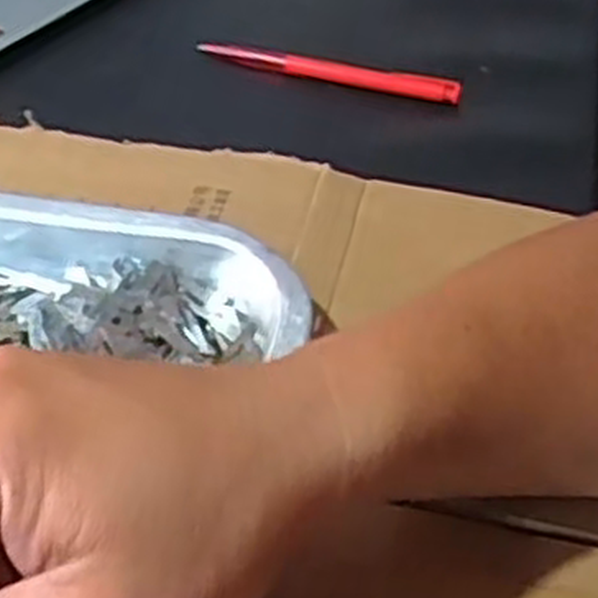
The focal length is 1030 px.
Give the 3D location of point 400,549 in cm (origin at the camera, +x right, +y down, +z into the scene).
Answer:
(3.4, 8.2, 34.7)

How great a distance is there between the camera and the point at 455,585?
1.118ft

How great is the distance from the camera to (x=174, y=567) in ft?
0.773

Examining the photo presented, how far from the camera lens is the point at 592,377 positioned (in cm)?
30.8

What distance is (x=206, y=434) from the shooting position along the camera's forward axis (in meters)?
0.243

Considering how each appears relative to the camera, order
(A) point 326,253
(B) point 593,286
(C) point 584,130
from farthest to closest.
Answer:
(C) point 584,130
(A) point 326,253
(B) point 593,286

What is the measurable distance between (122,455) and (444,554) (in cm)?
15.2

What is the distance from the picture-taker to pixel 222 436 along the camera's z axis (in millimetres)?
244

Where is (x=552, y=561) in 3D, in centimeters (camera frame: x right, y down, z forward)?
(8.5, 8.7, 34.9)

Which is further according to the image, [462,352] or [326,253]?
[326,253]

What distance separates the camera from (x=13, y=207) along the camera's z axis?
419 millimetres

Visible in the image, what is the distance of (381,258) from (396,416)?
182 mm

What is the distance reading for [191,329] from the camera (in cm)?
39.0

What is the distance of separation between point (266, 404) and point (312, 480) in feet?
0.072

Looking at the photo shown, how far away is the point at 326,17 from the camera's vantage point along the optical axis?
58.7 cm

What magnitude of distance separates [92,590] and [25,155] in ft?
0.989

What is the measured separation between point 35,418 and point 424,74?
346mm

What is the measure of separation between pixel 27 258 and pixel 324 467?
0.211 m

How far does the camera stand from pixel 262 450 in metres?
0.247

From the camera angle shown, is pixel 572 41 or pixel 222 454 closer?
pixel 222 454

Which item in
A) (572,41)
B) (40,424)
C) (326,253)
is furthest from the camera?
(572,41)

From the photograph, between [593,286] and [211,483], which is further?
[593,286]

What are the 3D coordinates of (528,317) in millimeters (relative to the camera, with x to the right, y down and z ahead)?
(68, 6, 305)
